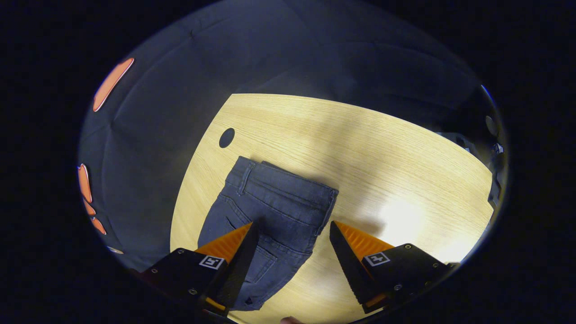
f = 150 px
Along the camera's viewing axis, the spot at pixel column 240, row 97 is 310 millimeters out.
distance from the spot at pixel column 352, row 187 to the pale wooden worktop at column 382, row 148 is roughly 64 millimeters
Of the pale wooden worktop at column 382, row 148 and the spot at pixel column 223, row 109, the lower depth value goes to the pale wooden worktop at column 382, row 148.
